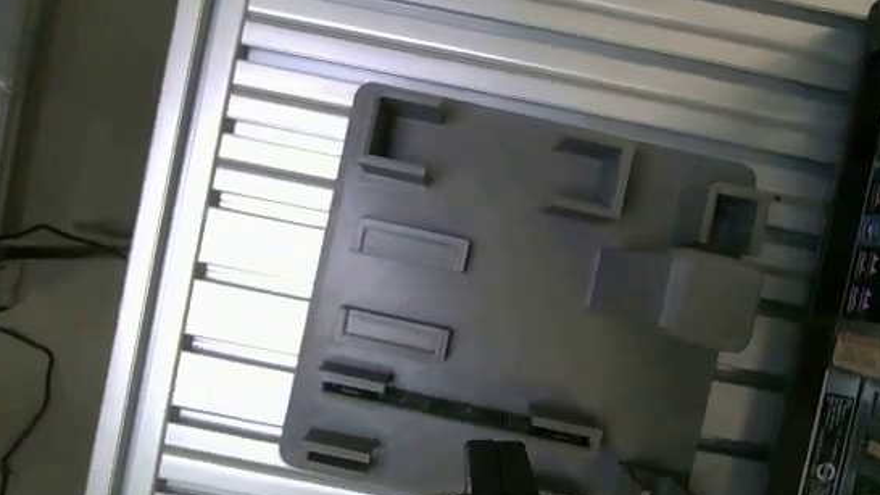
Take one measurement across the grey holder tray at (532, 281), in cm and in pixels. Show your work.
True span ~ 21.5 cm
Opposite edges: (318, 275), (714, 360)
Span in the image = sqrt((714 - 318)**2 + (360 - 275)**2) = 405 px
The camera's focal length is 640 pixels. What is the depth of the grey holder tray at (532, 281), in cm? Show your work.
Depth = focal length * true span / span in the image = 640 * 21.5 / 405 = 34.0 cm
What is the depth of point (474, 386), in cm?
33.4
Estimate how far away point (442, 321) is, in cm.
33.3
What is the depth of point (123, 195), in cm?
116.7
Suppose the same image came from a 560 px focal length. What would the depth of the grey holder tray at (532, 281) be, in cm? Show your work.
Depth = focal length * true span / span in the image = 560 * 21.5 / 405 = 29.7 cm
